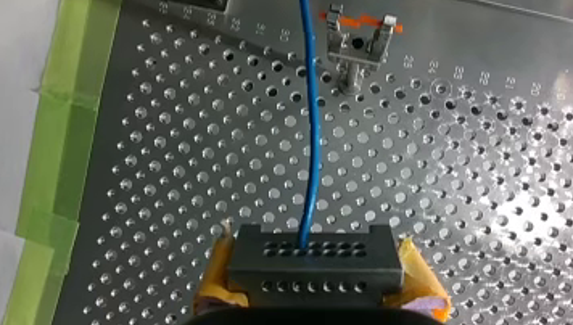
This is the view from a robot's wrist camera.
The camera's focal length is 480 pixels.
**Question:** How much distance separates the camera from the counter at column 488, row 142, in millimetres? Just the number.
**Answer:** 376

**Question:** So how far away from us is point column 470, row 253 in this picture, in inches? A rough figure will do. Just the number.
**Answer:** 15

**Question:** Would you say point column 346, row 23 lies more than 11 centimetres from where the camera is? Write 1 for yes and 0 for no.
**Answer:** 1

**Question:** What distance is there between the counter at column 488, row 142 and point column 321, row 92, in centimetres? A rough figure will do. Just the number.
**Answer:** 14

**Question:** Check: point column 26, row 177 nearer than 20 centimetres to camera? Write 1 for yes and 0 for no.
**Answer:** 0

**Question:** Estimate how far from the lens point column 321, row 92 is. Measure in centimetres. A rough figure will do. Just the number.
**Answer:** 39

